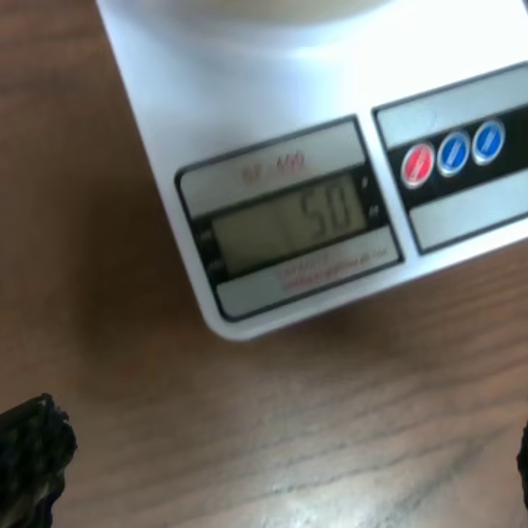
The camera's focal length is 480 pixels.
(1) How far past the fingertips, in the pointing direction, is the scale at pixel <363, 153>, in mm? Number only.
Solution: 96
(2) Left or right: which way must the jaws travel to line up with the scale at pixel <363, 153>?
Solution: right
